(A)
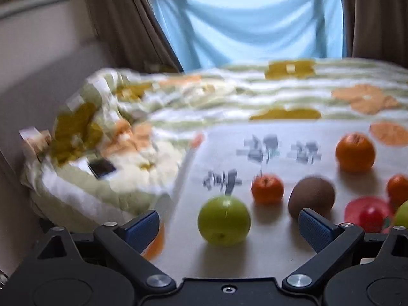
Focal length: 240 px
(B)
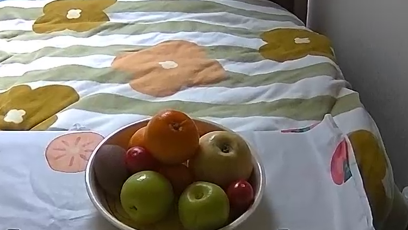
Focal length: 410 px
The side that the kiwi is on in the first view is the right.
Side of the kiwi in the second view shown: left.
